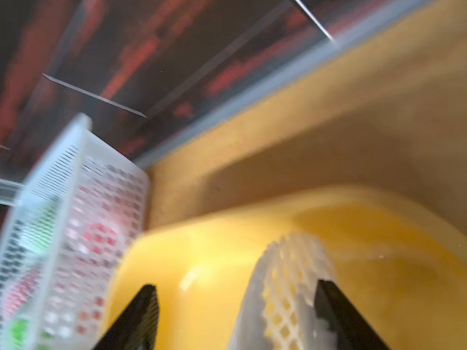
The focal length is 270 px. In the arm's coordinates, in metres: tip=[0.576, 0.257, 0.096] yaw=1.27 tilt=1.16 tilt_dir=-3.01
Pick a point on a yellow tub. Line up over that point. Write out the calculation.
Yellow tub: pixel (435, 297)
Where the gripper would land: (342, 302)
Error right in the picture ~ 0.045 m
Error up in the picture ~ 0.001 m
Picture right, in the arm's axes = (cos(yaw), sin(yaw)) = (cos(1.27), sin(1.27)) = (0.296, 0.955)
Picture up, in the arm's axes = (-sin(yaw), cos(yaw)) = (-0.955, 0.296)
Move = error right * picture right + error up * picture up = 0.045 * (0.296, 0.955) + 0.001 * (-0.955, 0.296) = (0.012, 0.043) m
Target = tip + move = (0.576, 0.257) + (0.012, 0.043) = (0.588, 0.300) m
Distance to move = sqrt(0.012**2 + 0.043**2) = 0.045 m
Lined up before the move (within 0.02 m)? 0.045 >= 0.02, so no
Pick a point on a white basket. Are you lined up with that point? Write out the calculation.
White basket: pixel (81, 172)
Where the gripper would land: (342, 302)
Error right in the picture ~ -0.210 m
Error up in the picture ~ 0.107 m
Picture right, in the arm's axes = (cos(yaw), sin(yaw)) = (cos(1.27), sin(1.27)) = (0.296, 0.955)
Picture up, in the arm's axes = (-sin(yaw), cos(yaw)) = (-0.955, 0.296)
Move = error right * picture right + error up * picture up = -0.210 * (0.296, 0.955) + 0.107 * (-0.955, 0.296) = (-0.164, -0.169) m
Target = tip + move = (0.576, 0.257) + (-0.164, -0.169) = (0.412, 0.088) m
Distance to move = sqrt((-0.164)**2 + (-0.169)**2) = 0.235 m
Lined up (within 0.02 m)? 0.235 >= 0.02, so no
